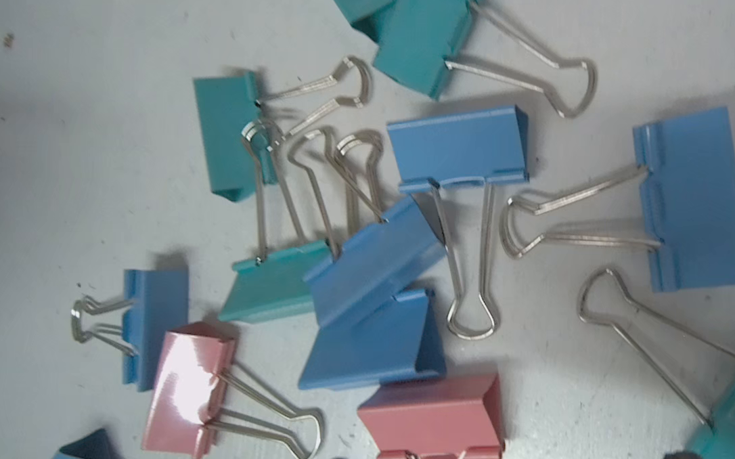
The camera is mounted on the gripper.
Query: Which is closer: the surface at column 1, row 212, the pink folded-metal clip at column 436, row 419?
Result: The pink folded-metal clip at column 436, row 419.
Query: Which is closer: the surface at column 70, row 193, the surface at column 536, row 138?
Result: The surface at column 536, row 138.
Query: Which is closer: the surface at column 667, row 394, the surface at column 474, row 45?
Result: The surface at column 667, row 394.
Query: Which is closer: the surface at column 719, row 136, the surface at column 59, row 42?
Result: The surface at column 719, row 136.
